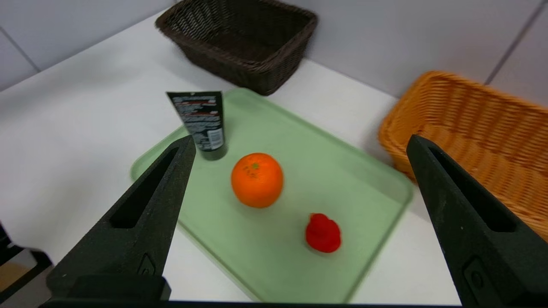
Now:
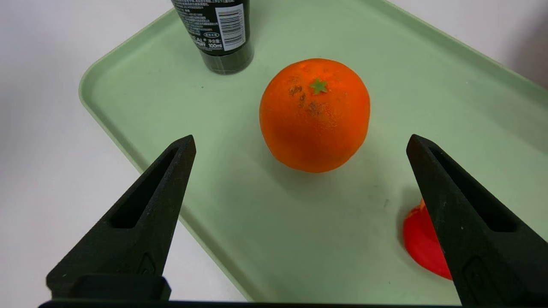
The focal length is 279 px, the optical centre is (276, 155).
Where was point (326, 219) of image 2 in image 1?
[268, 232]
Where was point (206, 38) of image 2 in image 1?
[203, 144]
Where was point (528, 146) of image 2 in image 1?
[369, 188]
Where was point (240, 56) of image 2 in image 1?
[220, 151]
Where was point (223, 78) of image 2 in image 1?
[211, 162]
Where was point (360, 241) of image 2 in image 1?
[285, 242]
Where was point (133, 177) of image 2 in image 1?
hidden
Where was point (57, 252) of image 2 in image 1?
hidden
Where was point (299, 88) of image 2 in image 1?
[247, 167]
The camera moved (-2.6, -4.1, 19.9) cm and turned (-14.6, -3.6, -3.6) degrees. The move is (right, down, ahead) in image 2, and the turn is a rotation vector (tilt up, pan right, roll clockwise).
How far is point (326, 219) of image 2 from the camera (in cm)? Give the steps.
In image 1: (268, 232)
Lens distortion: small
Without the rotation = (268, 232) rotated by (14.6, 3.6, 3.6) degrees = (283, 159)
Shift in y = 159 - 219 = -60 px
Pixels from centre = 159 - 155 = 4 px
Depth = (focal length * move down - pixels from centre * move ahead) / shift = (279 * (-4.1) - 4 * 19.9) / (-60) = (-1143.9 - 79.6) / (-60) = -1223.5 / (-60) = 20.4 cm
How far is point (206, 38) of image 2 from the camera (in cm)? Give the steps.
In image 1: (203, 144)
Lens distortion: small
Without the rotation = (203, 144) rotated by (14.6, 3.6, 3.6) degrees = (222, 67)
Shift in y = 67 - 38 = 29 px
Pixels from centre = 67 - 155 = -88 px
Depth = (focal length * move down - pixels from centre * move ahead) / shift = (279 * (-4.1) - (-88) * 19.9) / 29 = (-1143.9 - (-1751.2)) / 29 = 607.3 / 29 = 20.9 cm
